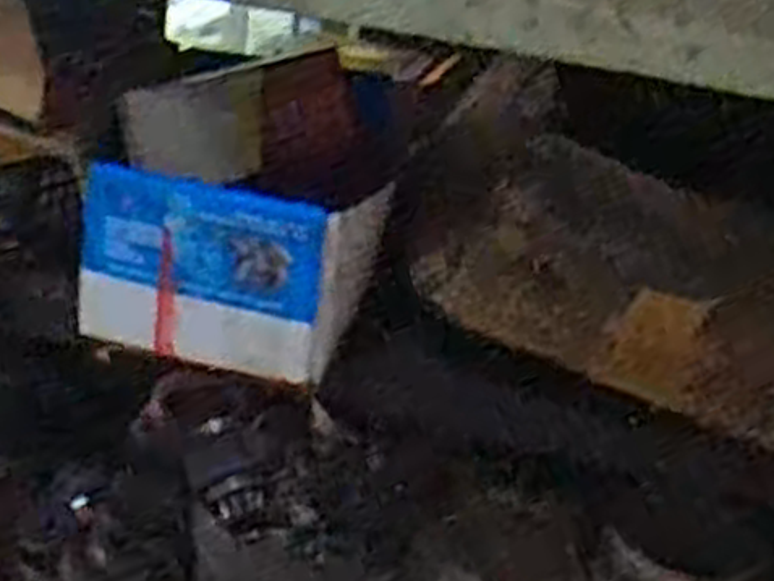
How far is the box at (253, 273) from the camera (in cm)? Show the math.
Edges: (78, 273), (371, 273)
Actual span ≈ 22.2 cm
Span in pixels = 371 - 78 = 293 px
Focal length ≈ 1270 px
Depth = focal length · actual span / span in pixels = 1270 · 22.2 / 293 = 96.2 cm
